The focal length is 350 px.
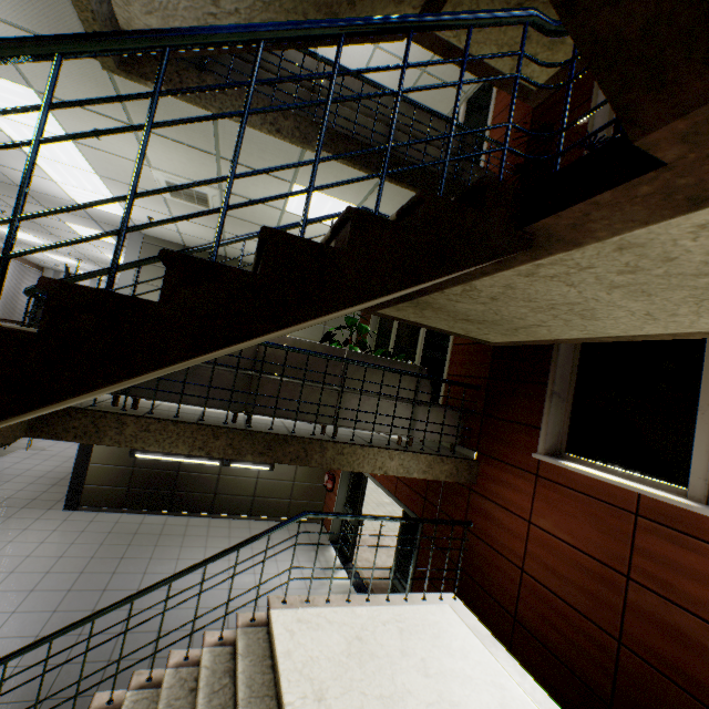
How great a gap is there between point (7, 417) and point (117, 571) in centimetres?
742

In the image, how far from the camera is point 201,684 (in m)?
3.09

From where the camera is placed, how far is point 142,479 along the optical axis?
345 inches

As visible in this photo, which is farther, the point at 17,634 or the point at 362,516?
the point at 17,634

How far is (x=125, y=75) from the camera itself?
135 inches

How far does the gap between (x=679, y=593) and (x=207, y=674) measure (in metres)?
3.88

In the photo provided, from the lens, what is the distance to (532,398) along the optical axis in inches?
161

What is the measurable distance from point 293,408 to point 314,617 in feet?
7.16

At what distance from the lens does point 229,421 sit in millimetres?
4090

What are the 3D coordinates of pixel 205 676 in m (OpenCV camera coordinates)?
(-1.33, 2.88, 3.17)

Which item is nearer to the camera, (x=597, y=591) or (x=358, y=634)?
(x=597, y=591)

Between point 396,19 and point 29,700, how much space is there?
7044mm

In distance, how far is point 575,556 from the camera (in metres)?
3.26

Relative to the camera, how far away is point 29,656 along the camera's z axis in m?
4.53

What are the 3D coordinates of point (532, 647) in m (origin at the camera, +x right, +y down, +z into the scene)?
(1.74, 2.87, 3.48)

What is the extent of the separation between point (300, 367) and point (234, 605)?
4.84 meters

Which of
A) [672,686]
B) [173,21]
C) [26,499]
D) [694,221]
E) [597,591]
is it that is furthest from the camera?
[26,499]

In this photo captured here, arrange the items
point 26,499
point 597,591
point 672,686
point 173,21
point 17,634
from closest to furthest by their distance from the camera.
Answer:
point 672,686, point 597,591, point 173,21, point 17,634, point 26,499

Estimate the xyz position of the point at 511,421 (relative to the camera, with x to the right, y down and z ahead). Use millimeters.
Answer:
(1905, 815, 4309)

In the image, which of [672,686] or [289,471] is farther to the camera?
[289,471]

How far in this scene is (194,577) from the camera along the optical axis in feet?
22.0

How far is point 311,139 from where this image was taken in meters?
3.96

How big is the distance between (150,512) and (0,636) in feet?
13.4
